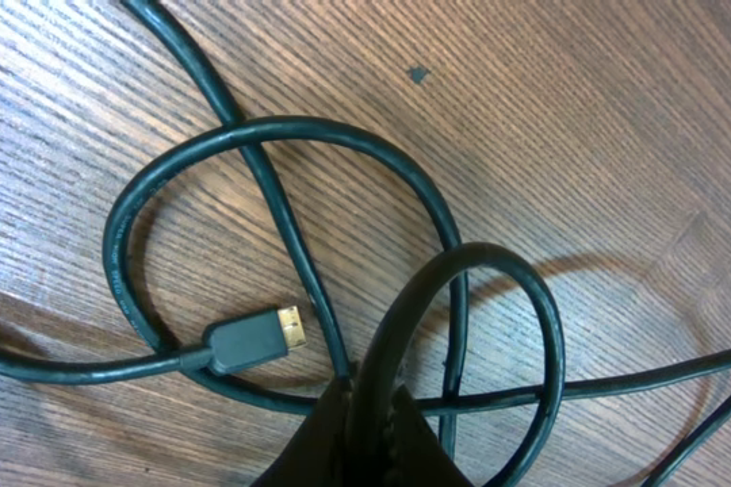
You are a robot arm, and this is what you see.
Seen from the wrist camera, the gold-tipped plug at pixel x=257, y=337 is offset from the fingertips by 1.3 inches to the left.
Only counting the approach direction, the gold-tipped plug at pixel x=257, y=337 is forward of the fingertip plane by 1.2 inches.
